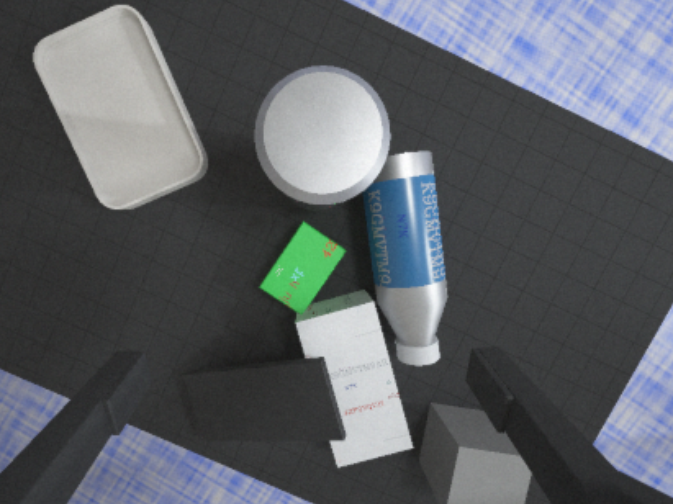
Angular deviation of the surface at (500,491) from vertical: 90 deg
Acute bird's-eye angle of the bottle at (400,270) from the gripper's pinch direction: 83 deg
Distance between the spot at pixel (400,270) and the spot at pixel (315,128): 0.125 m
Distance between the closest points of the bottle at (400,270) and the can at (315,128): 0.005 m
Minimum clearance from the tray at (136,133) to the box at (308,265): 0.085 m
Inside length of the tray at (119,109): 0.129 m
